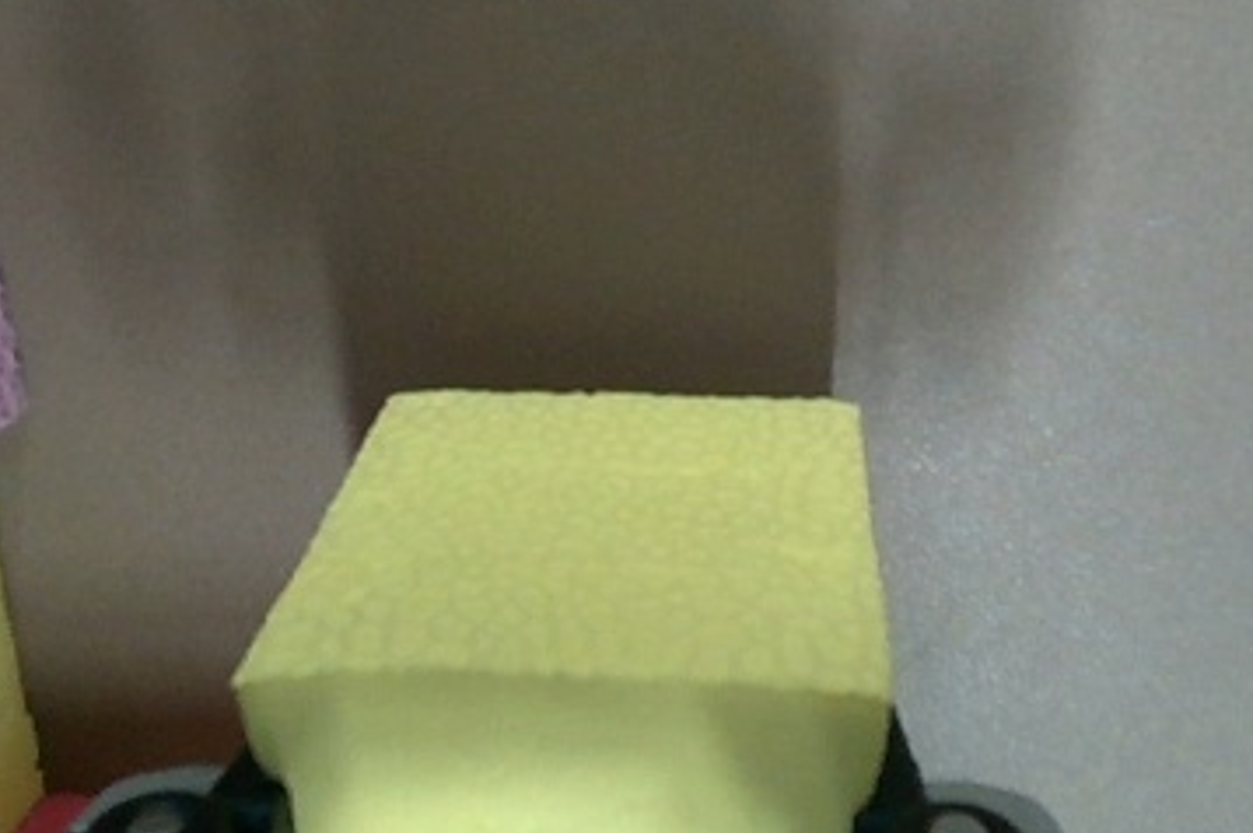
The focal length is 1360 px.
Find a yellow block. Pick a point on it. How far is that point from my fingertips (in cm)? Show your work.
Where the fingertips would meet: at (598, 755), depth ~ 16.4 cm
Yellow block: at (568, 673), depth ~ 11.8 cm
Forward = object depth - fingertip depth = 11.8 - 16.4 = -4.6 cm
Right of the fingertips ~ 0.0 cm
Down from the fingertips ~ -2.5 cm
Total distance = sqrt(forward**2 + right**2 + down**2) = sqrt((-4.6)**2 + 0.0**2 + (-2.5)**2) = 5.2 cm
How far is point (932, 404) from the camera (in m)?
0.184
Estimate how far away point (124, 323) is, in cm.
18.9
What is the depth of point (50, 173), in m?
0.183
